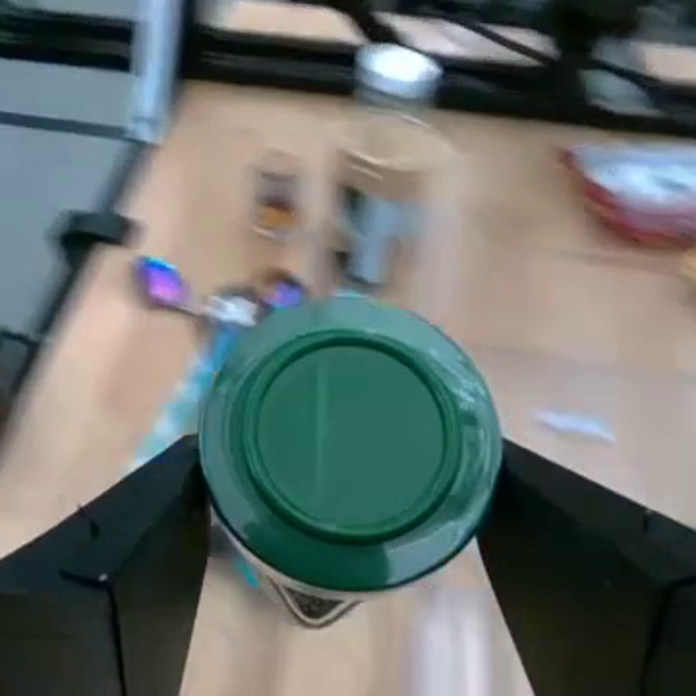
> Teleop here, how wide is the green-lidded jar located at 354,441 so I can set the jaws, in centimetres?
3.9
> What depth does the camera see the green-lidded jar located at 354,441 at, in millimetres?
80
